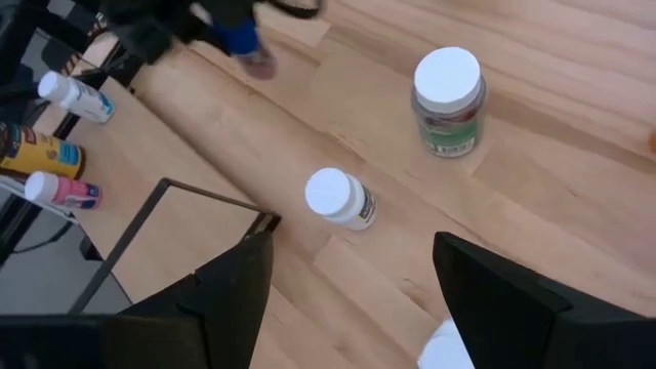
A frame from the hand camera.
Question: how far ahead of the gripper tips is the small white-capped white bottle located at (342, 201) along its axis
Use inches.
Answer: 6.9 in

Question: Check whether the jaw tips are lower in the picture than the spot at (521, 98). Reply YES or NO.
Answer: YES

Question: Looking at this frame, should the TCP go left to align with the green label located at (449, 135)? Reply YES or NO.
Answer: NO

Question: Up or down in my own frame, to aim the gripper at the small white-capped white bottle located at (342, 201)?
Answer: down

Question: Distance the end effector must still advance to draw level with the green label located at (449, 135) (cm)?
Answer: 20.0 cm

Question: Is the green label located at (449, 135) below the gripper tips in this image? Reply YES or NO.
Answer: NO

